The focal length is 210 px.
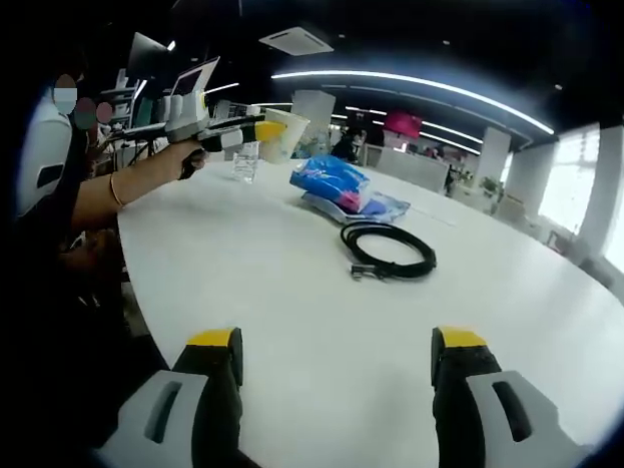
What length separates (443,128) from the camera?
407.7 cm

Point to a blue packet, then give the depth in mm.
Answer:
[335,181], 366 mm

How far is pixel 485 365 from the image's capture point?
0.176 ft

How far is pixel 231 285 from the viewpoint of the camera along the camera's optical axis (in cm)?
17.8

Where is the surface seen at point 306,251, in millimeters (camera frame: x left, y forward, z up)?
(6, 253, -20)

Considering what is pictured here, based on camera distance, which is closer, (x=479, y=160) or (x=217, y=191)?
(x=217, y=191)

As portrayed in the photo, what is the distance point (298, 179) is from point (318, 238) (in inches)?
5.38

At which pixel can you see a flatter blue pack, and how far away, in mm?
[379,206], 425 mm

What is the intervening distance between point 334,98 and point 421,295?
19.292 ft

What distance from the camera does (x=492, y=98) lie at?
7.257ft

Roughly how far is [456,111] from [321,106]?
3.455 m

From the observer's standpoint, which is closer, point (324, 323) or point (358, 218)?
point (324, 323)

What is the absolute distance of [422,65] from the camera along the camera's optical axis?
2.473 meters

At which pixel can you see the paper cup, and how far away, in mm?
[281,146], 338 mm

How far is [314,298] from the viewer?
0.182m

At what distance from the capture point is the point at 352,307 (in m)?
0.177

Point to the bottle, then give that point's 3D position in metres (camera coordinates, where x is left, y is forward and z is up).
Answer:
(245, 162), at (0.157, 0.464, 0.166)

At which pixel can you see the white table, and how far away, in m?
(324,322), 0.158 m

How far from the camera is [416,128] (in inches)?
113.73

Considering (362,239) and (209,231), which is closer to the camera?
(209,231)

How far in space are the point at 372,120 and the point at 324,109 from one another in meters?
1.889

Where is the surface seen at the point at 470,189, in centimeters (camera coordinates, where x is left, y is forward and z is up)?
(-239.1, 255.1, 69.4)

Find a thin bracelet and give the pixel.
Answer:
[115,190]
